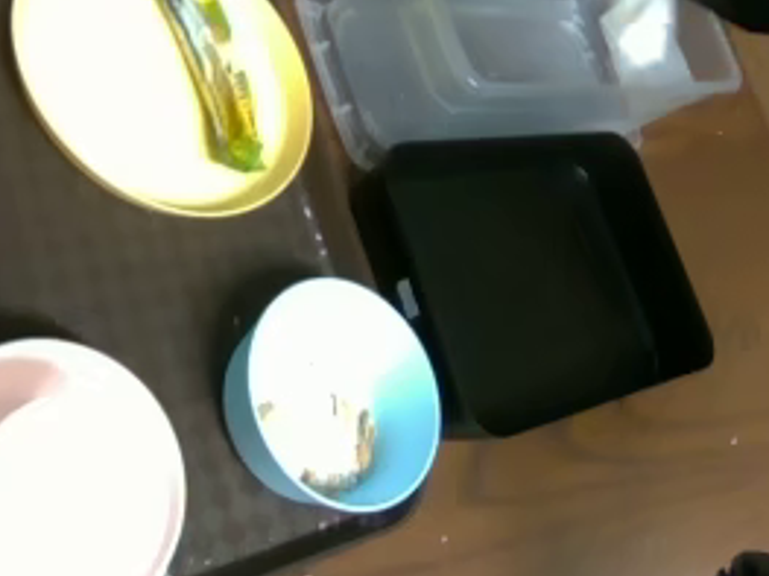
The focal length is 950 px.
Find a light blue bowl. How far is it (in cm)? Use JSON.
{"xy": [334, 328], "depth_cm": 51.8}
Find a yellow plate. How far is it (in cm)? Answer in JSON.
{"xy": [92, 39], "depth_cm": 52.0}
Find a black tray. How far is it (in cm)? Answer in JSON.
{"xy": [92, 270], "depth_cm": 47.5}
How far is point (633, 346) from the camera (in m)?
0.693
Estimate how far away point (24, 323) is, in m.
0.446
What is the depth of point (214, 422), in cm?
48.4
